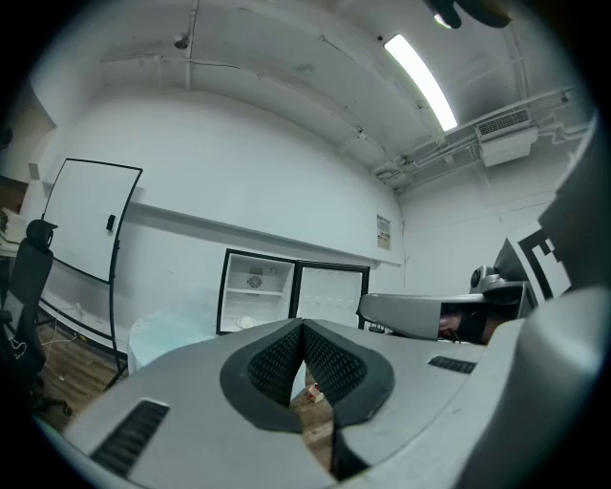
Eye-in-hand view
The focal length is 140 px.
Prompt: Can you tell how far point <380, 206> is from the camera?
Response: Maybe 232 cm.

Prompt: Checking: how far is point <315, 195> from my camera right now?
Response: Maybe 164 cm.

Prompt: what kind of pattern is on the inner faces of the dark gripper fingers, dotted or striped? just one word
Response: dotted

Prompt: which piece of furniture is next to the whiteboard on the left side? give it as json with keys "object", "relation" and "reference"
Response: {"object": "black office chair", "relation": "next to", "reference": "whiteboard"}

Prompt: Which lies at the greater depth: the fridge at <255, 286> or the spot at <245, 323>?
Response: The more distant is the fridge.

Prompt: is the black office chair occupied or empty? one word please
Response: empty

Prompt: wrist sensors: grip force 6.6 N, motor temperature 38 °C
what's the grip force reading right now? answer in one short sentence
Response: the grip force is 6.6 N.

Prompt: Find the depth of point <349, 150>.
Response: Roughly 201 cm from the viewpoint.

